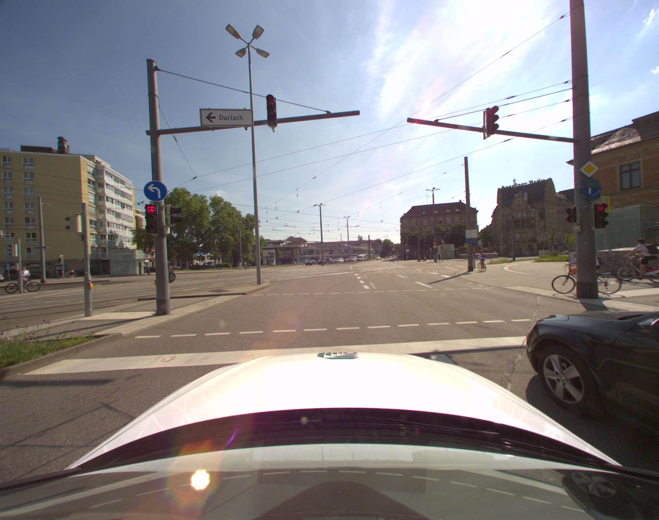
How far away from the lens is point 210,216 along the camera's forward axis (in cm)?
6440

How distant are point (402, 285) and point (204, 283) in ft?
46.7

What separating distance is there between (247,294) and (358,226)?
73.9ft

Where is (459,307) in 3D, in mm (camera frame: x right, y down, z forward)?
(3753, 1455, 7391)

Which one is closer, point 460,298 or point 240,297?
point 460,298

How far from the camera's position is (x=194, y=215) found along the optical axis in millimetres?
57254

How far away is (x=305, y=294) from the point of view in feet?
36.3

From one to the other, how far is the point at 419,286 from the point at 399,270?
1296 cm

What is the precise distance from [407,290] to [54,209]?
6588cm

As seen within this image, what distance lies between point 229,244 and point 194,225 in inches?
363

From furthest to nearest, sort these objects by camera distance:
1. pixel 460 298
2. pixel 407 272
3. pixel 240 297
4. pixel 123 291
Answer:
pixel 407 272 → pixel 123 291 → pixel 240 297 → pixel 460 298

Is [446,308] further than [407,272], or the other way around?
[407,272]

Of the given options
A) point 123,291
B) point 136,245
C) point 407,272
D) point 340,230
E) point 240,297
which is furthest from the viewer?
point 136,245

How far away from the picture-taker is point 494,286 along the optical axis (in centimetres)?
1256

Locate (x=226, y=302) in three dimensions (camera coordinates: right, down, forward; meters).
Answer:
(-4.00, 1.61, 9.17)

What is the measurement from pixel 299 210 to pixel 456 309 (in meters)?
15.9

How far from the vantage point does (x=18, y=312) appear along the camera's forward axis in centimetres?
897

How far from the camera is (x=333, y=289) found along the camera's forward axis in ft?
41.5

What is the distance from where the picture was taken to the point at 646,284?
9.78 m

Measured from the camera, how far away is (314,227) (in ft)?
125

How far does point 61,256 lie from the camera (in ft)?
151

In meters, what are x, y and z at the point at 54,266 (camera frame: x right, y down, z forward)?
(-51.96, 1.52, 45.87)

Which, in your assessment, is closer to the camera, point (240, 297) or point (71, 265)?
point (240, 297)
